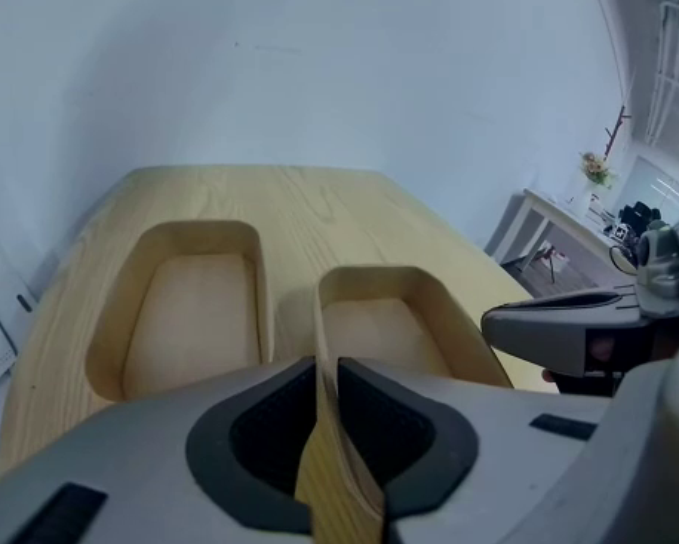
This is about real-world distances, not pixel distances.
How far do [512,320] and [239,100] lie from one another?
20.12 inches

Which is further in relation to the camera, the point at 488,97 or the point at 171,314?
the point at 488,97

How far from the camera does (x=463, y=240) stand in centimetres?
37.3

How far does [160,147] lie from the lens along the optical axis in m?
0.319

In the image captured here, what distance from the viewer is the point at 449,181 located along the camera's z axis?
704mm

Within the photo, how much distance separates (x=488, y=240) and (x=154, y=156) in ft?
4.786

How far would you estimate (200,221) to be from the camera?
0.182 metres

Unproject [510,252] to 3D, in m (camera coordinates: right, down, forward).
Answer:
(1.273, -0.111, 1.447)

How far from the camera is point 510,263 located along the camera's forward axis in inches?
63.39

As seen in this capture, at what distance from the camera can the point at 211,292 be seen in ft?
0.591

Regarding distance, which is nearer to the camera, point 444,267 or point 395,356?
point 395,356

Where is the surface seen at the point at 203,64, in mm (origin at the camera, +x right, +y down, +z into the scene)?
(-240, -362, 255)

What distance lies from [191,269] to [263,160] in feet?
1.114

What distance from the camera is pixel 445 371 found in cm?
16.2

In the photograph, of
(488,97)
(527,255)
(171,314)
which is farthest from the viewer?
(527,255)

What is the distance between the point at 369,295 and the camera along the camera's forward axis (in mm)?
184

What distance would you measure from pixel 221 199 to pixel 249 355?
25.2 centimetres

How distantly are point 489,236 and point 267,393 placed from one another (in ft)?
4.485

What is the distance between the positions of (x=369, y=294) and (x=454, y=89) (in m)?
0.664

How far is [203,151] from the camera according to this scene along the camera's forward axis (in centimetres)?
36.4

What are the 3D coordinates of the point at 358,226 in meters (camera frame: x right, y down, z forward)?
(0.028, -0.068, 0.329)

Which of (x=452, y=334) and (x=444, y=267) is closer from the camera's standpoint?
(x=452, y=334)

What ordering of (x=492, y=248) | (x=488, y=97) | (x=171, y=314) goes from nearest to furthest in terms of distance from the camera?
(x=171, y=314), (x=488, y=97), (x=492, y=248)
